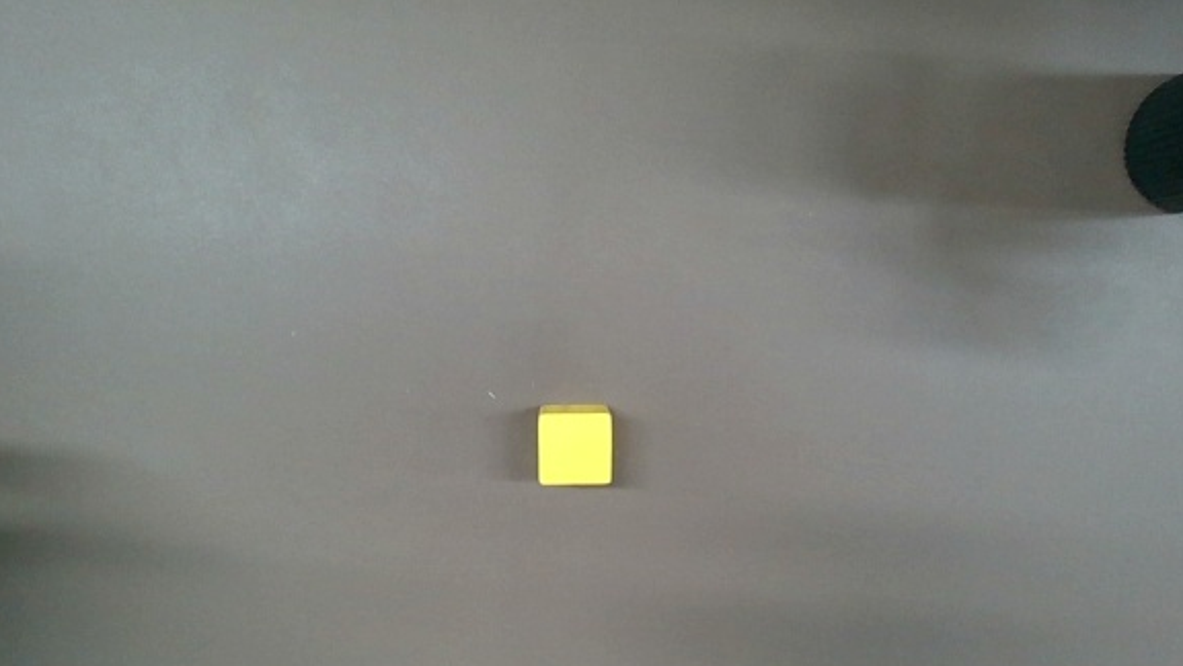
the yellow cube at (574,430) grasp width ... 0.049 m
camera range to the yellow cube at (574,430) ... 0.539 m
